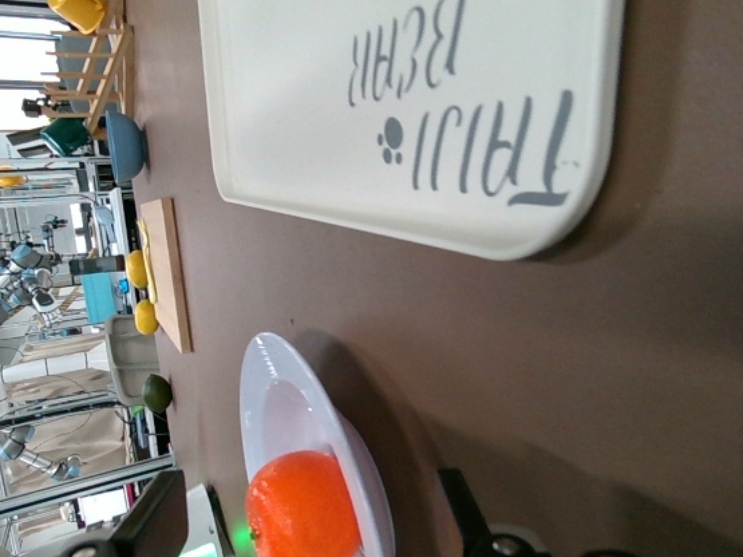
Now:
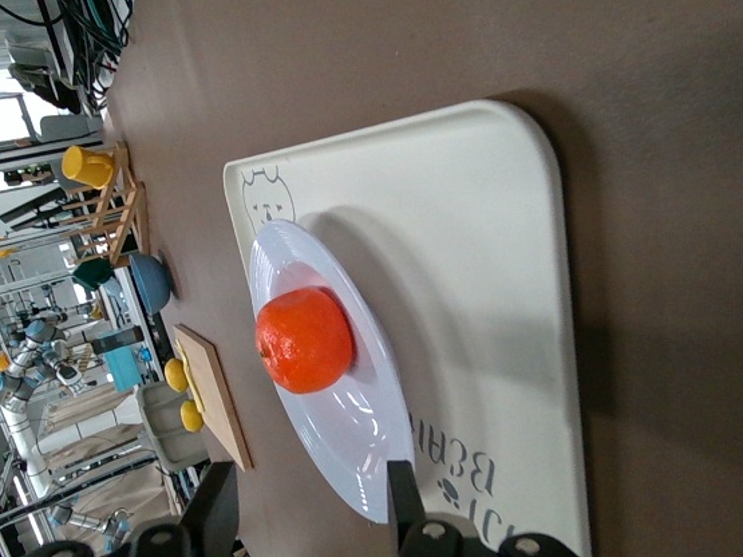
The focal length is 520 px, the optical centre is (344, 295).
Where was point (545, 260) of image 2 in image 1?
out of view
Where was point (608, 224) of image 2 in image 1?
out of view
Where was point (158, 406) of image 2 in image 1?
[125, 337]
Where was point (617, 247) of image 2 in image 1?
out of view
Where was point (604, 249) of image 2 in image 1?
out of view
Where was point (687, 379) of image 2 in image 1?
out of view
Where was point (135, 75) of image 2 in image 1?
out of view
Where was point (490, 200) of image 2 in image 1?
out of view
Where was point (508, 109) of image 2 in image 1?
out of view
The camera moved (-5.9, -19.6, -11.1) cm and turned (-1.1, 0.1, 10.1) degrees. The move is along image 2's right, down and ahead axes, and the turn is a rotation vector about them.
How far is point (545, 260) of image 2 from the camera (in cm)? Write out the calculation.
In image 1: out of view, so can't triangulate
Depth by eye: about 20.1 cm
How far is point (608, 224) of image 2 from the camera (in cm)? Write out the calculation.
In image 1: out of view, so can't triangulate
Depth by eye: about 17.8 cm
